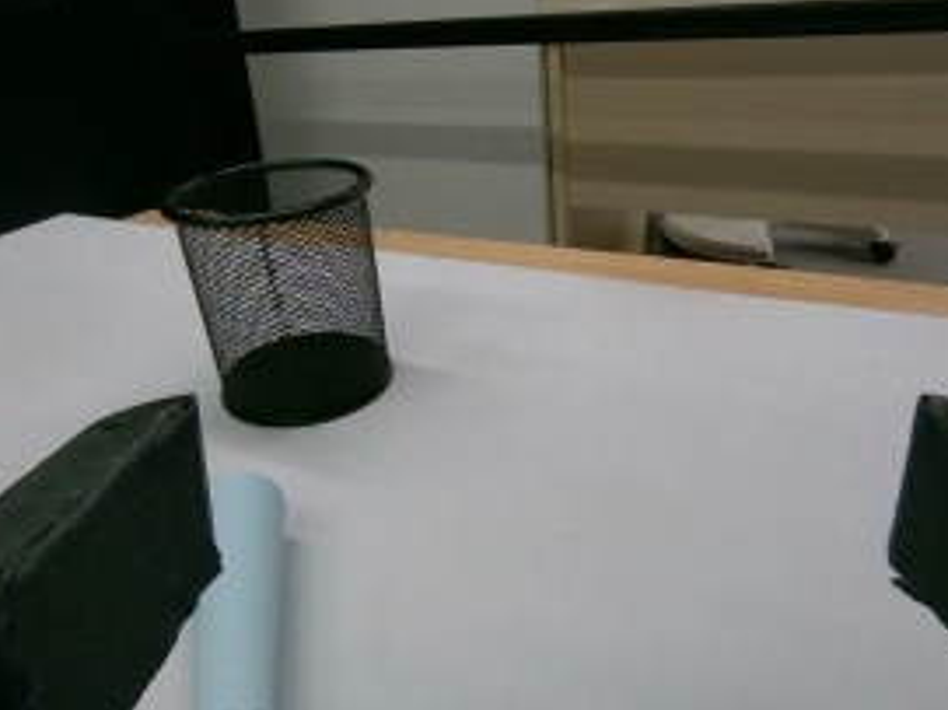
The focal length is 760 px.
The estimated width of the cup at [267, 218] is 7.3 centimeters.
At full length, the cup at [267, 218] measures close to 12.5 centimeters.
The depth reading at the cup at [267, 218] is 28.8 centimeters.
